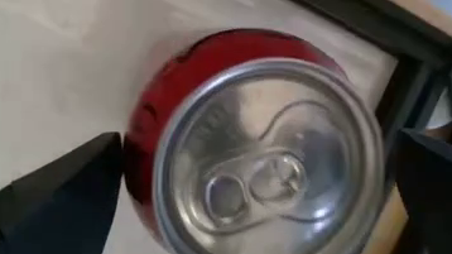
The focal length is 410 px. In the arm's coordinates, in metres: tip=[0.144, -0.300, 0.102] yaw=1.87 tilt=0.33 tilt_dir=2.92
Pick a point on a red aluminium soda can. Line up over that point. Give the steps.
Red aluminium soda can: at (253, 147)
Spot straight below the gripper: (261, 154)
Gap right in the image ≈ -0.006 m
Gap up in the image ≈ 0.006 m
Image right, in the arm's axes = (cos(yaw), sin(yaw)) = (cos(1.87), sin(1.87)) = (-0.295, 0.956)
Image up, in the arm's axes = (-sin(yaw), cos(yaw)) = (-0.956, -0.295)
Move = gap right × image right + gap up × image up = -0.006 × (-0.295, 0.956) + 0.006 × (-0.956, -0.295) = (-0.004, -0.008) m
New position = tip + move = (0.144, -0.300) + (-0.004, -0.008) = (0.140, -0.308) m
Length of the move = √((-0.004)² + (-0.008)²) = 0.009 m
Lined up already (within 0.02 m)? 0.009 < 0.02, so yes
